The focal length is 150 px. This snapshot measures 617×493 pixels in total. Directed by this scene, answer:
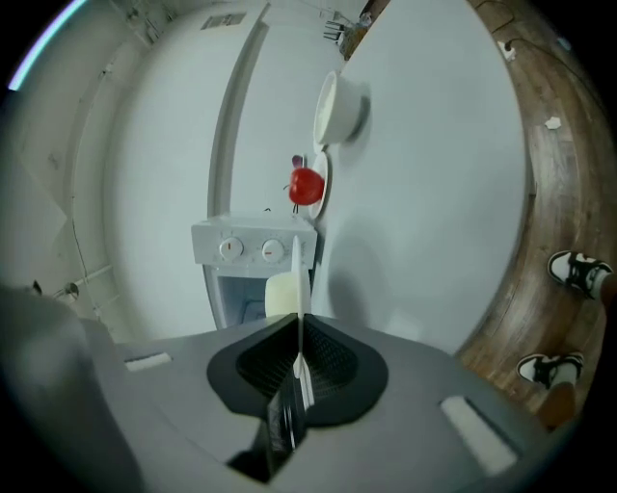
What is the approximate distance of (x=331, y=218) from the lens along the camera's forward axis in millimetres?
270

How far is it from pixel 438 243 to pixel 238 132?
5.383 feet

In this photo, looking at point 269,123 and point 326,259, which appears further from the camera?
point 269,123

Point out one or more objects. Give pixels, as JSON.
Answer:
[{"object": "food", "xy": [281, 295]}, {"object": "plate", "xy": [300, 273]}]

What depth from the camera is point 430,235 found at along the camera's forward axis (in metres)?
0.078

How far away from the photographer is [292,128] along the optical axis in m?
1.175

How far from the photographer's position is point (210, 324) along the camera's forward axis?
134.2 centimetres

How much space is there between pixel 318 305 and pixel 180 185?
1.472 metres

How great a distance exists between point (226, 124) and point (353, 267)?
1.679 metres

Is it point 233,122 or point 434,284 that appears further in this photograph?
point 233,122

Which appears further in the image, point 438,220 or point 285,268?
point 285,268

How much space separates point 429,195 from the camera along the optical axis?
7.7cm

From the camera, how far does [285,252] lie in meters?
0.287

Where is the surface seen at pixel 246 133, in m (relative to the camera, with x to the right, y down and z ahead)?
(-0.578, -1.039, 1.113)

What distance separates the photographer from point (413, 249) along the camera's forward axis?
9.1cm

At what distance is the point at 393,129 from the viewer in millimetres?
102

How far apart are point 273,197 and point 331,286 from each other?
1.240 meters

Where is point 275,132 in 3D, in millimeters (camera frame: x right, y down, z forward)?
(-309, -1052, 1159)
